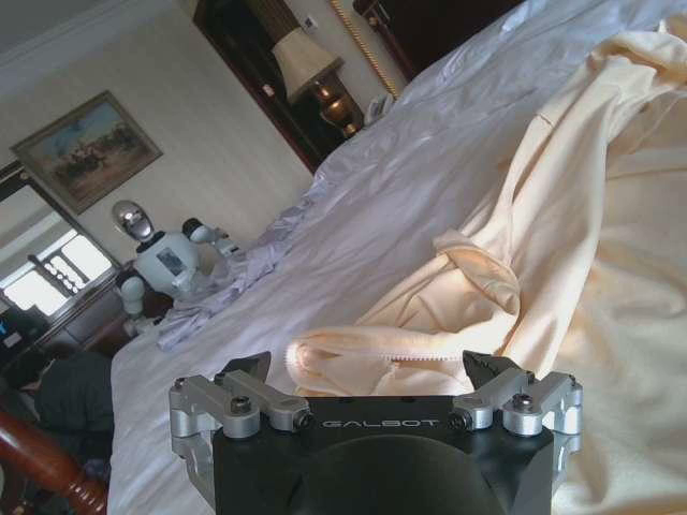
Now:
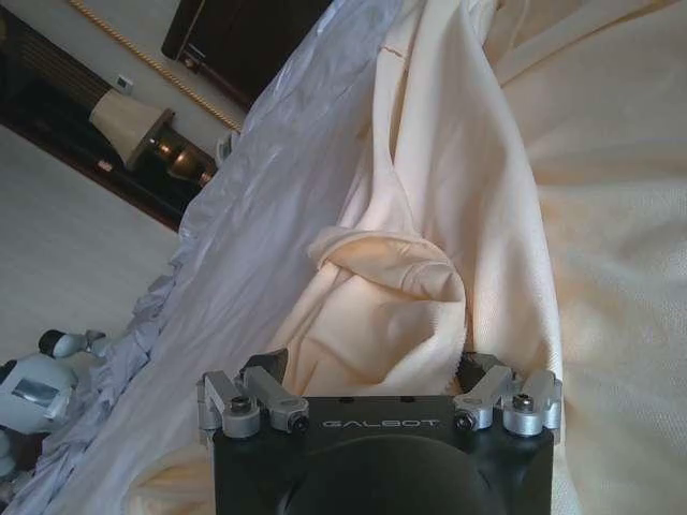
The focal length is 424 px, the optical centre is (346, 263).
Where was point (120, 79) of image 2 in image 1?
[308, 20]
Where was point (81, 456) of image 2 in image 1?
[206, 320]
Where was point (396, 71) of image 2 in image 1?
[541, 135]
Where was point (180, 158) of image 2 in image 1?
[335, 105]
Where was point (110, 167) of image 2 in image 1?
[271, 93]
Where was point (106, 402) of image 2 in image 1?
[236, 289]
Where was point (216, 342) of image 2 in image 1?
[337, 277]
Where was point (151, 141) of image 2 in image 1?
[317, 83]
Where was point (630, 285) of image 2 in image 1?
[610, 331]
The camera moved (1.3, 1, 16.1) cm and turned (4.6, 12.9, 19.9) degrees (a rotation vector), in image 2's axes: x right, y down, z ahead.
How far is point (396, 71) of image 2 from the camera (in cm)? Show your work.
In image 1: (541, 135)
Lens distortion: small
Without the rotation = (541, 135) rotated by (-4.6, -12.9, -19.9) degrees = (389, 140)
Shift in y = 140 - 71 = 69 px
Pixels from centre = 140 - 263 = -123 px
Depth = (focal length · move down - pixels from centre · move ahead) / shift = (424 · 1 - (-123) · 16.1) / 69 = (424 - (-1980.3)) / 69 = 2404.3 / 69 = 34.8 cm
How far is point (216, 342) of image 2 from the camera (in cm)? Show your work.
In image 1: (337, 277)
Lens distortion: small
Without the rotation = (337, 277) rotated by (-4.6, -12.9, -19.9) degrees = (253, 331)
Shift in x = 253 - 216 = 37 px
Pixels from centre = 253 - 346 = -93 px
Depth = (focal length · move right - pixels from centre · move ahead) / shift = (424 · 1.3 - (-93) · 16.1) / 37 = (551.2 - (-1497.3)) / 37 = 2048.5 / 37 = 55.4 cm
